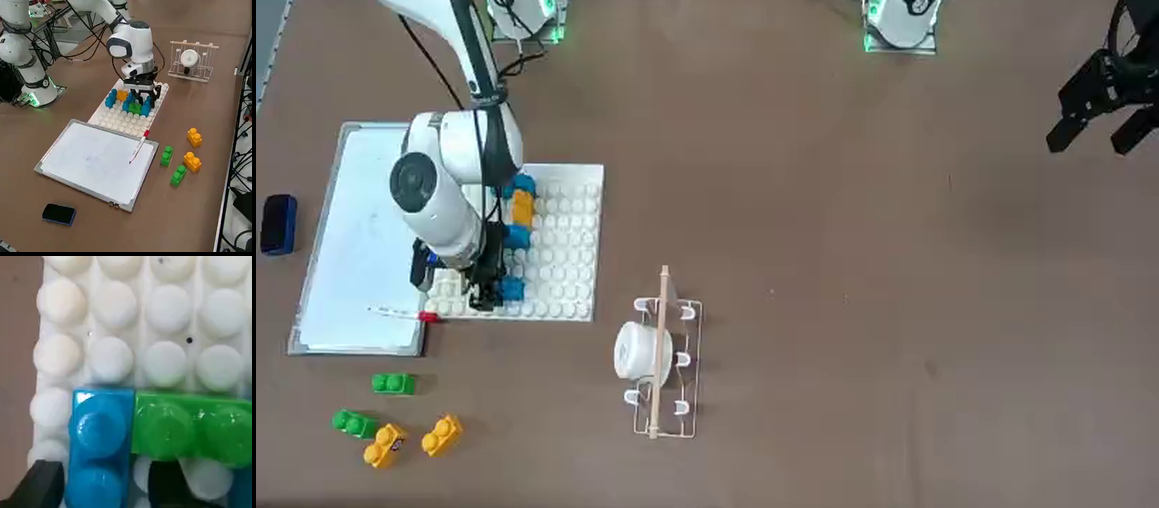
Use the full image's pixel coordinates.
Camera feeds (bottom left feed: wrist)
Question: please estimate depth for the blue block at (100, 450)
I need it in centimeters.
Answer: 13.4 centimeters or so.

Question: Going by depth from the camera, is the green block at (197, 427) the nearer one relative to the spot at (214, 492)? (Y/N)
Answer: Y

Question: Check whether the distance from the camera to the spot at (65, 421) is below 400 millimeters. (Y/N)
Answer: Y

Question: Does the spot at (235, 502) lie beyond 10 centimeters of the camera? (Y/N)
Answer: Y

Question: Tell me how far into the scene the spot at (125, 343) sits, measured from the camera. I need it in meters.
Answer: 0.170 meters, roughly.

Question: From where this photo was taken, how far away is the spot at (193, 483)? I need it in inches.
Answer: Estimated at 6.8 inches.

